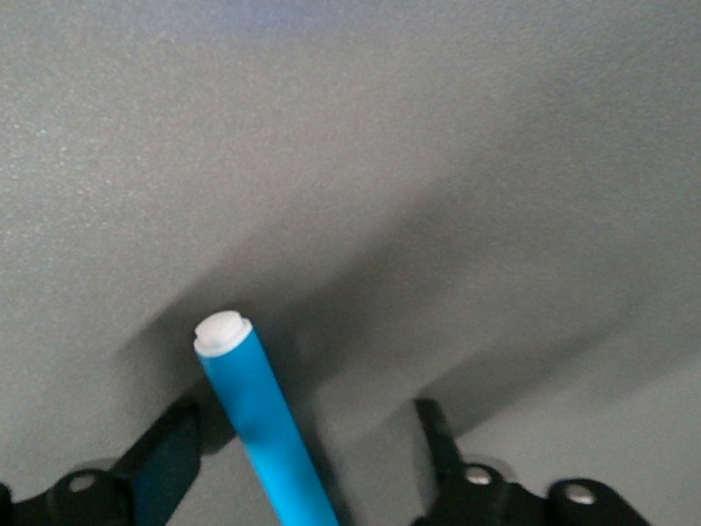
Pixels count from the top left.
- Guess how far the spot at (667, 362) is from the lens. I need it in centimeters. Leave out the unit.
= 15.5
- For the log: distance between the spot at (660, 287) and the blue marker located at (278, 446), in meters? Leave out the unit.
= 0.111
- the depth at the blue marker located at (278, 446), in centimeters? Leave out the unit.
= 13.6
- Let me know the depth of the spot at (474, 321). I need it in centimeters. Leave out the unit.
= 14.4
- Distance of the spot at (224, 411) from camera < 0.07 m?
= No.
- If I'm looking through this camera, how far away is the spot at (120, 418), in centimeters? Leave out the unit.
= 14.3
